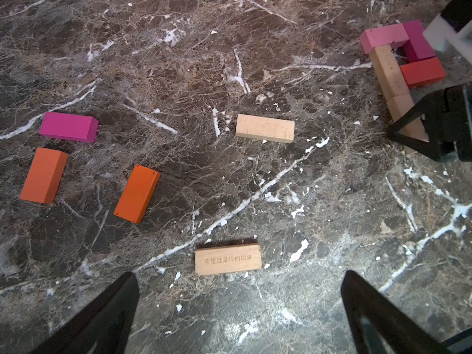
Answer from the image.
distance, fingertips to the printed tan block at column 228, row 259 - 0.150 metres
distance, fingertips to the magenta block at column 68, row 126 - 0.285 metres
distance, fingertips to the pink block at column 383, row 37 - 0.373 metres
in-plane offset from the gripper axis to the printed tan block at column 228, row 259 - 0.011 metres to the left; 0.109 metres down
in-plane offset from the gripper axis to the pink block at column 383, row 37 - 0.214 metres to the right; 0.104 metres up
